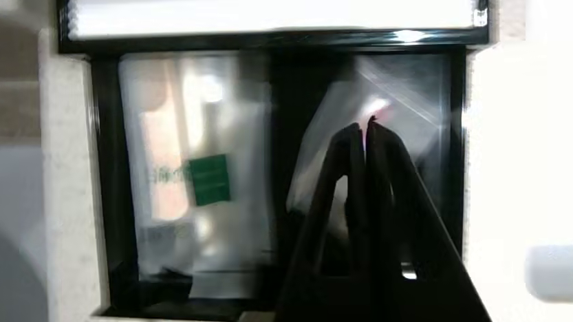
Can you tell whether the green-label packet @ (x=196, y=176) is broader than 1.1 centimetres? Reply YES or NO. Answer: YES.
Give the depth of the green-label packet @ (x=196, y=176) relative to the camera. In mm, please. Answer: The camera is 264 millimetres from the green-label packet @ (x=196, y=176).
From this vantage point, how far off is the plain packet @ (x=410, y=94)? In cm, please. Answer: About 24.8 centimetres from the camera.
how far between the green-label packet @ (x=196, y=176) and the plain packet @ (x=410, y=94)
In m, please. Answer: About 0.133 metres.
